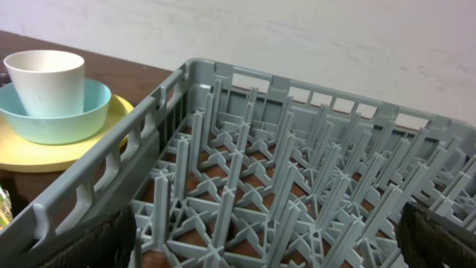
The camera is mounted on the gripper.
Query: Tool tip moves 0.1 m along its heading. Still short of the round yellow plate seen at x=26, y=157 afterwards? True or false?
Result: True
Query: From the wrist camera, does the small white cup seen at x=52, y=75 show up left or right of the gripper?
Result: Left
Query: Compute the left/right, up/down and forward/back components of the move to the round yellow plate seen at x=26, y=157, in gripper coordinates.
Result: Left 0.265 m, down 0.082 m, forward 0.184 m
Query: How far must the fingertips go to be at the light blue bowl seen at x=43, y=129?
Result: ~0.323 m
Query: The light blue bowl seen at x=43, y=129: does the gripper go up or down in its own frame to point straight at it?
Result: Down
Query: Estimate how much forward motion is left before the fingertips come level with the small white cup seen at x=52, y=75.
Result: ~0.223 m
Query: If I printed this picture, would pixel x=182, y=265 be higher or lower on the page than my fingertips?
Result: Lower
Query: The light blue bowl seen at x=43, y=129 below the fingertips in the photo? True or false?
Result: False
